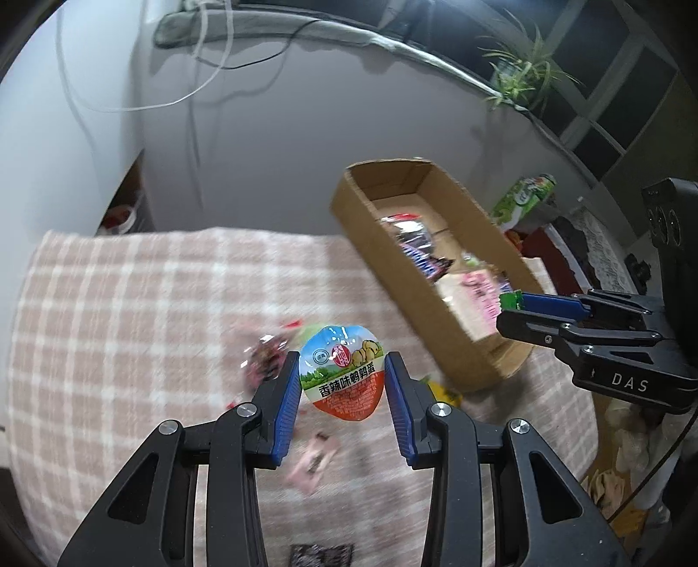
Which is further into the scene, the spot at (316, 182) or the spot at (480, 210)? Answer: the spot at (316, 182)
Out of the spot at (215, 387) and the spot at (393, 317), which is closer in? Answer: the spot at (215, 387)
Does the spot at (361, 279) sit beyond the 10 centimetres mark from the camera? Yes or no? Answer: yes
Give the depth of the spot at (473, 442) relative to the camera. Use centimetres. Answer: about 6.1 centimetres
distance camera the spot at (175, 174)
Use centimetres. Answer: about 55.0 centimetres
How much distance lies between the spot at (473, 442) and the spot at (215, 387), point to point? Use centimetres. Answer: about 19.2 centimetres
